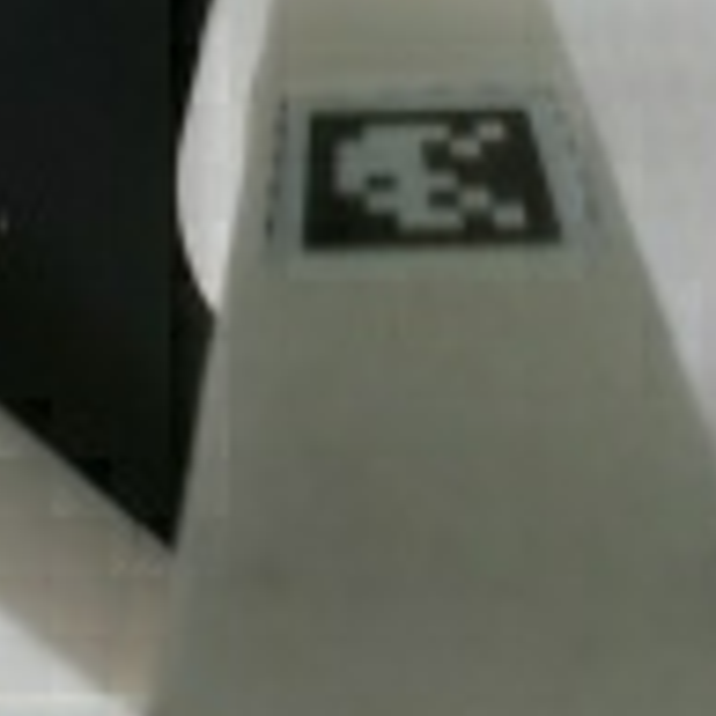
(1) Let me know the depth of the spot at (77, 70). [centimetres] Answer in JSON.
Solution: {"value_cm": 17.9}
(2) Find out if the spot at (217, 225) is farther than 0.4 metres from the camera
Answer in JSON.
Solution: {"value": false}
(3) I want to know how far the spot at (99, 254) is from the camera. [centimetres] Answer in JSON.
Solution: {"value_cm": 18.6}
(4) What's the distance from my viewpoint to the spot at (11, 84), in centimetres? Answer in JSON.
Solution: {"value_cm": 17.9}
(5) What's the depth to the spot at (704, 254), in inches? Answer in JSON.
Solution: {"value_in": 7.4}
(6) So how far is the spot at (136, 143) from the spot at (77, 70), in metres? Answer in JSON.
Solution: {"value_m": 0.011}
